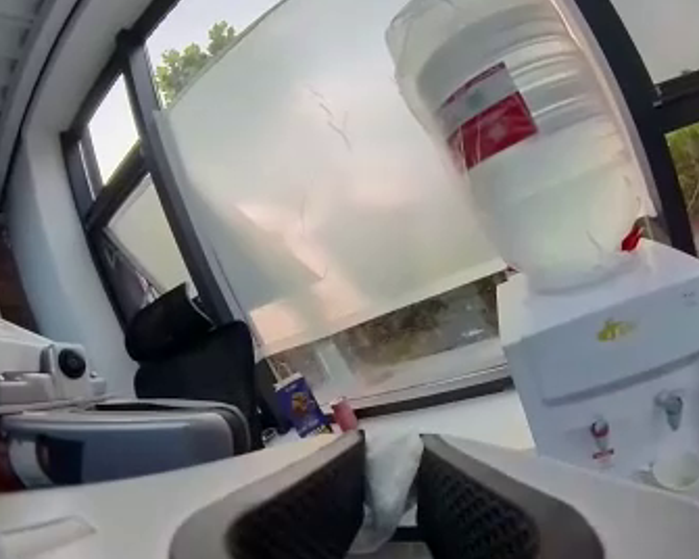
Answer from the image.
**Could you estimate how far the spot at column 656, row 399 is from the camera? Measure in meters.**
0.296 meters.

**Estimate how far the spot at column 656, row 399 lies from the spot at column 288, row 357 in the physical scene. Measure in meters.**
1.362 meters.

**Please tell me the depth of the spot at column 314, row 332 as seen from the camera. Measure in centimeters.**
131.0 centimeters.

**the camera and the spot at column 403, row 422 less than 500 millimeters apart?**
Nope.

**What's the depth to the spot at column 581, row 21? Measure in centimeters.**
56.5 centimeters.

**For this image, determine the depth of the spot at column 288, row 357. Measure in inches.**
57.0 inches.

